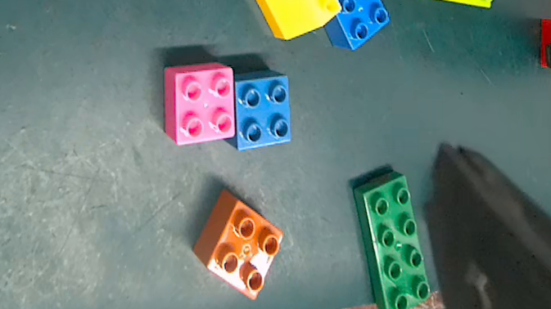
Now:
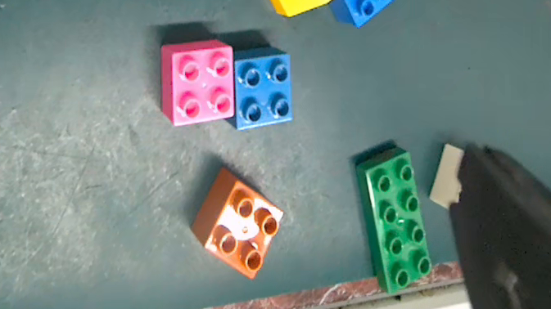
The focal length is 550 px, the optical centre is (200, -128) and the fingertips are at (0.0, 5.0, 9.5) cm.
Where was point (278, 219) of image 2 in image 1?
[279, 241]
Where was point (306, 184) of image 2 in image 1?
[305, 207]
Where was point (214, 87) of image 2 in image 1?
[215, 107]
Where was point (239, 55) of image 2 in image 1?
[239, 77]
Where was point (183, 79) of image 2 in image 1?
[186, 99]
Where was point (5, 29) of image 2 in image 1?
[16, 50]
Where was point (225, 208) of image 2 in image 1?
[226, 228]
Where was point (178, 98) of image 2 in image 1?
[181, 118]
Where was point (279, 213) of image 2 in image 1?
[279, 235]
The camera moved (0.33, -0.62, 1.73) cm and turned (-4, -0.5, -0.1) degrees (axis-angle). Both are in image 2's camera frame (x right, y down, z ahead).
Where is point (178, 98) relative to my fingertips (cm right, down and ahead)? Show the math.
Same point in image 1: (181, 118)
Lens distortion: small, but non-square pixels can throw off triangulation
Depth by eye: about 25.5 cm
Right of the camera: about -1.0 cm
Down from the camera: about 9.8 cm
From the fingertips = (right, down, depth) - fingertips = (-1.0, 9.8, 25.5) - (0.0, 5.0, 9.5) = (-1.0, 4.8, 16.0) cm
If I closed now, would that point be between the fingertips? no
